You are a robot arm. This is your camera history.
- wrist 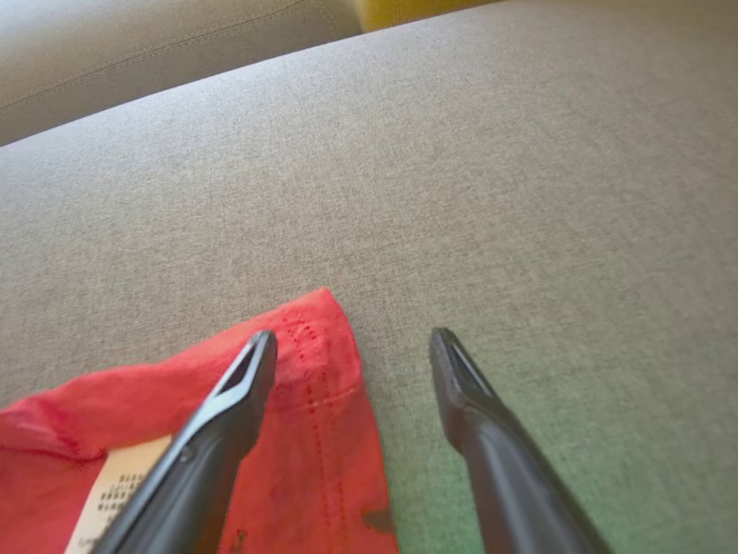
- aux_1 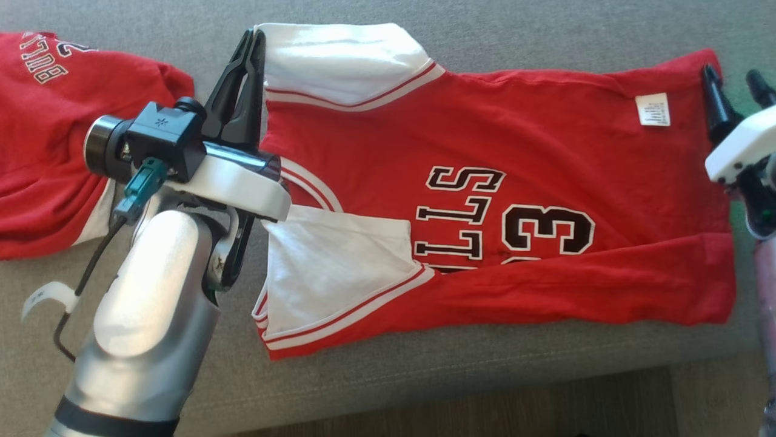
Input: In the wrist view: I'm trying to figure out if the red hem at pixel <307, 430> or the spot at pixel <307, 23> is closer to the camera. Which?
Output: Pretty sure it's the red hem at pixel <307, 430>.
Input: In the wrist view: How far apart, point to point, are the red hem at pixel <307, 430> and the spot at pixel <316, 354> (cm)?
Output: Best guess: 2.0 cm.
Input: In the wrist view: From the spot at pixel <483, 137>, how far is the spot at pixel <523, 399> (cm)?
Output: Looks like 11.8 cm.
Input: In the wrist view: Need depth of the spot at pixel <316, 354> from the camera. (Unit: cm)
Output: 10.7 cm or so.
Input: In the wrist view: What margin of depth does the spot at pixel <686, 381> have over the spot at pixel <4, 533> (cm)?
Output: The spot at pixel <686, 381> is 2.4 cm farther back.
